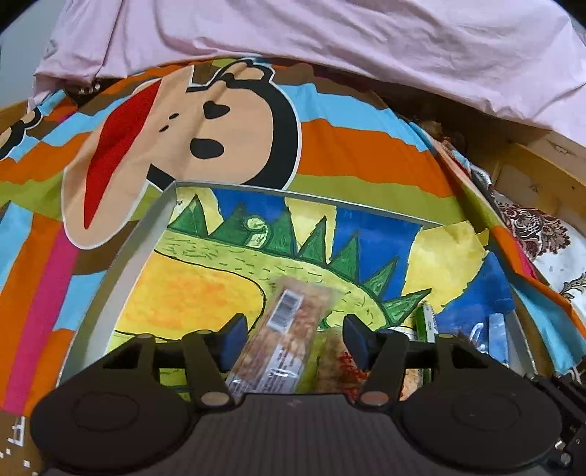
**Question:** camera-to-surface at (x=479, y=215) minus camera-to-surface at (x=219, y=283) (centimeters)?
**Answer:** 6.7 centimeters.

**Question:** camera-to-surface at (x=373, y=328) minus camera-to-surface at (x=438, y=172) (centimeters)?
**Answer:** -13.9 centimeters.

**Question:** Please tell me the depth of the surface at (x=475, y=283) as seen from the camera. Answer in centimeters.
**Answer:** 24.2 centimeters.

